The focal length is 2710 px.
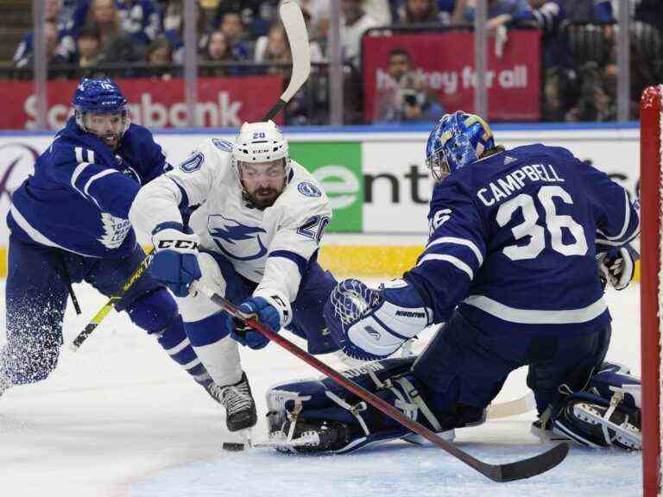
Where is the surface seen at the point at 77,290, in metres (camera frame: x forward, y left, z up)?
(12.71, 1.19, -0.20)

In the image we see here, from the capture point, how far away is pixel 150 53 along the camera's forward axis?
14.3 meters

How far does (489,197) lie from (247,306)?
636mm

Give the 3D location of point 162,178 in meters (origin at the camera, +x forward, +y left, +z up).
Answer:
(6.83, 0.42, 0.18)

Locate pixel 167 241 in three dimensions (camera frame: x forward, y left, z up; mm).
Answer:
(6434, 390, 17)

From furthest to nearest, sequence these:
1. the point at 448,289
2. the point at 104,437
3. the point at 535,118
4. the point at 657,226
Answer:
the point at 535,118, the point at 104,437, the point at 448,289, the point at 657,226

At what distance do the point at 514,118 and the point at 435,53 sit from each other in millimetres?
524

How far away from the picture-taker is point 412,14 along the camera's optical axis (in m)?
13.6

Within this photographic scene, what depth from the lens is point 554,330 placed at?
6.20m

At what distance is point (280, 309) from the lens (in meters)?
6.33

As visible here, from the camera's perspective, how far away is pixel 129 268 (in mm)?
8125

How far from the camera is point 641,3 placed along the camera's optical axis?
12750 millimetres

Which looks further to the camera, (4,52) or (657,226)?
(4,52)

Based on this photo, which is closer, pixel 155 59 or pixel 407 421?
pixel 407 421

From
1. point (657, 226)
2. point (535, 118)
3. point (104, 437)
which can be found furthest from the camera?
point (535, 118)

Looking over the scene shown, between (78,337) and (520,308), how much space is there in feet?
8.03

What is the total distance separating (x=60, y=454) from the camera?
265 inches

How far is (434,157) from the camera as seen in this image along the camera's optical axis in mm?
6375

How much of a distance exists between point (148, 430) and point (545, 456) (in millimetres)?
1772

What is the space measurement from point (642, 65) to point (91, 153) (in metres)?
5.60

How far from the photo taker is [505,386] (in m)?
8.27

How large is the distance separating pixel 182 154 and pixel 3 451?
7.52 meters

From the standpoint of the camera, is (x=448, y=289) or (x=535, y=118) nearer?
(x=448, y=289)
